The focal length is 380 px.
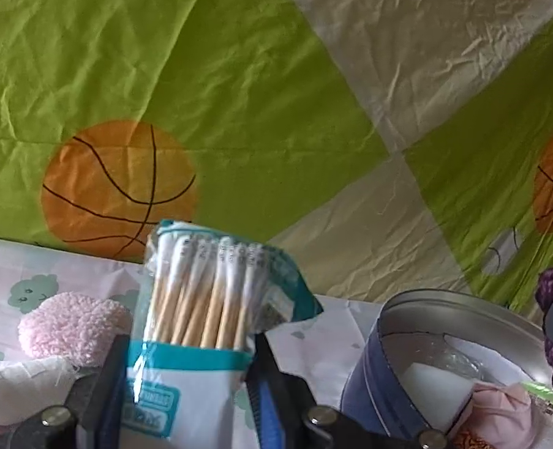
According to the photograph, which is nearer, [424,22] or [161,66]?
[161,66]

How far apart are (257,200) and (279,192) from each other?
2.2cm

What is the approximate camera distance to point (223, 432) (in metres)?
0.09

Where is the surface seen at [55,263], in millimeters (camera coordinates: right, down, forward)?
(-217, 38, 323)

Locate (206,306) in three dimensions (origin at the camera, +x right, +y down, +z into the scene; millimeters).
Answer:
(-20, 24, 106)

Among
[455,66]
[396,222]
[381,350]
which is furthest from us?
[396,222]

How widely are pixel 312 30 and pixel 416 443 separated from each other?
11.80 inches

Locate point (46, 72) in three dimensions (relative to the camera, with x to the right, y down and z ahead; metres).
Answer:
(-0.186, -0.135, 0.254)

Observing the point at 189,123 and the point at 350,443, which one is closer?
the point at 350,443

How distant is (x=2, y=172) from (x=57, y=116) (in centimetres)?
8.2

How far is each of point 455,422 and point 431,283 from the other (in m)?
0.26

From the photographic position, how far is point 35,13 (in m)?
0.23

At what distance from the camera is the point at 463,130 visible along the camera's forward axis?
0.36 metres

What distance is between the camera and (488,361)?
1.106 ft

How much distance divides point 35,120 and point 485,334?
0.49 metres

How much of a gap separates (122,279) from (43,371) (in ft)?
0.56

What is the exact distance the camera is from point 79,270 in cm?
32.7

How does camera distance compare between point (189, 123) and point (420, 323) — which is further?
point (420, 323)

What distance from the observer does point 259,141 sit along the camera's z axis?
318 mm

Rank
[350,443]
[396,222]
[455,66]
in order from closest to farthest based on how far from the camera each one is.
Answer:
[350,443]
[455,66]
[396,222]

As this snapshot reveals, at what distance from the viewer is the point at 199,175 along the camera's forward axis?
321mm

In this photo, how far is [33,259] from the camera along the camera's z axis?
0.32 meters

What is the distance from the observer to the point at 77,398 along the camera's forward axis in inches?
2.97
